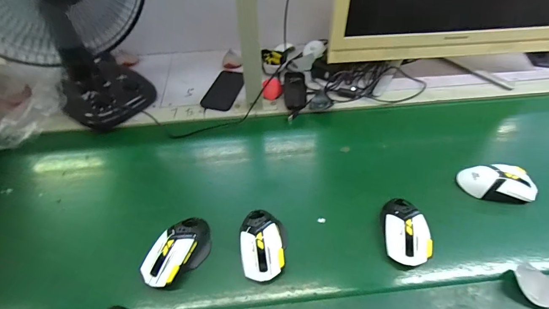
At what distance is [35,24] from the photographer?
0.502 metres

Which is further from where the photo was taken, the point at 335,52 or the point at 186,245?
the point at 335,52

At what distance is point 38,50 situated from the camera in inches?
19.82

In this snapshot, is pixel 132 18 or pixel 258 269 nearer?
pixel 258 269

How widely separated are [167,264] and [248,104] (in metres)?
0.359

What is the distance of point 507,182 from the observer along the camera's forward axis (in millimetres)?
518

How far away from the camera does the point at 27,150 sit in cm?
63.4

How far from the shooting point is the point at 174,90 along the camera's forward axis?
0.720 m

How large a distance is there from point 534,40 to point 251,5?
0.649 m

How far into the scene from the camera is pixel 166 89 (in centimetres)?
71.9

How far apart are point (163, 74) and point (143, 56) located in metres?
0.066

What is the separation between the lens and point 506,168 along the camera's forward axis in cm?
53.4

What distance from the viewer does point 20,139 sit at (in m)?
0.601

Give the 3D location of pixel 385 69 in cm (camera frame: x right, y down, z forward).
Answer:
(27.7, -21.3, 74.7)

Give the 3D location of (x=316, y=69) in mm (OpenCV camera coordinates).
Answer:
(104, -210, 741)

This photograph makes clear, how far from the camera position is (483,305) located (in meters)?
0.417

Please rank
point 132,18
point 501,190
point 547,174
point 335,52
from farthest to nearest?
point 547,174 → point 335,52 → point 132,18 → point 501,190

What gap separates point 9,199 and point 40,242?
0.322 ft

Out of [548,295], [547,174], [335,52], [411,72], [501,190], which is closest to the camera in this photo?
[548,295]

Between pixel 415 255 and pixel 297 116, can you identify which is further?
pixel 297 116

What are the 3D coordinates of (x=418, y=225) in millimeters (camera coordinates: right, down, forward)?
(225, 110, 467)

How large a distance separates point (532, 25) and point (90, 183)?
0.985 meters

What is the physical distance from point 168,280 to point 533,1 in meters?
0.895
